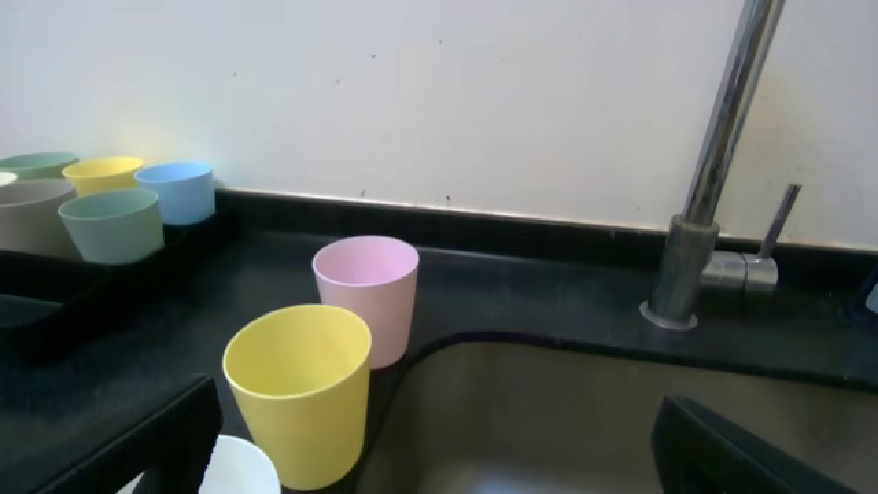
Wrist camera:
**Question:** Give your best guess for how wide the yellow cup at pixel (297, 354) is.
**Answer:** approx. 0.067 m

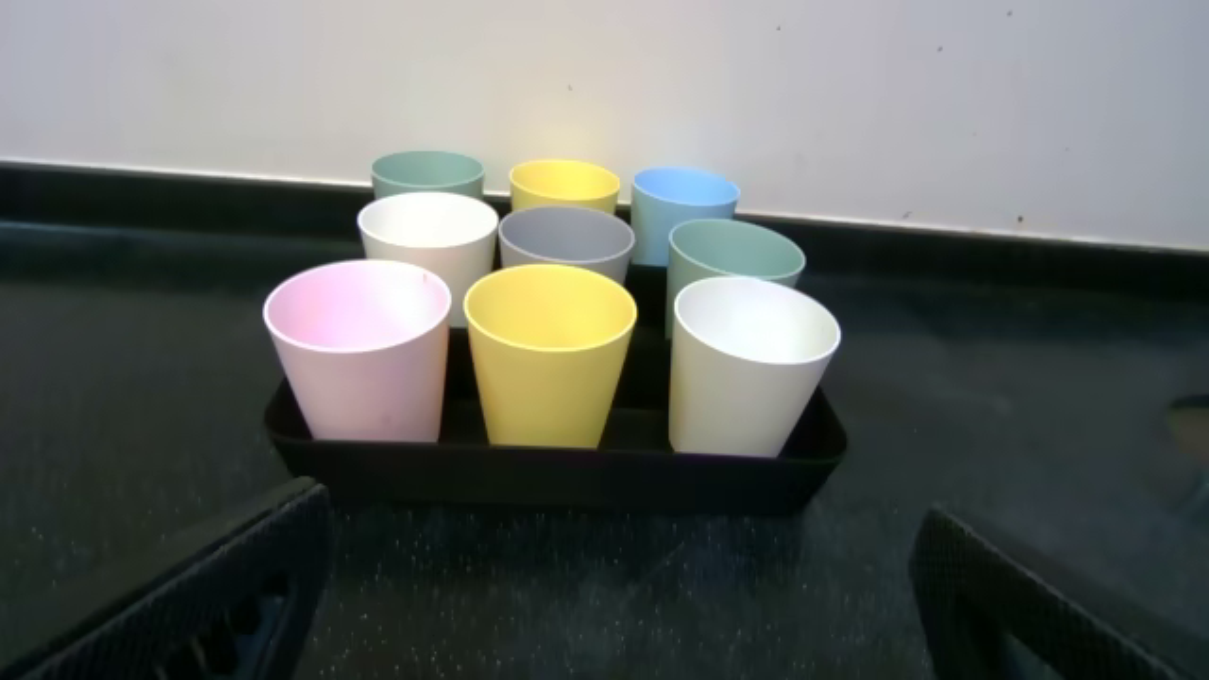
**Question:** Give your best guess for how wide the pink cup at pixel (359, 312) is.
**Answer:** approx. 0.065 m

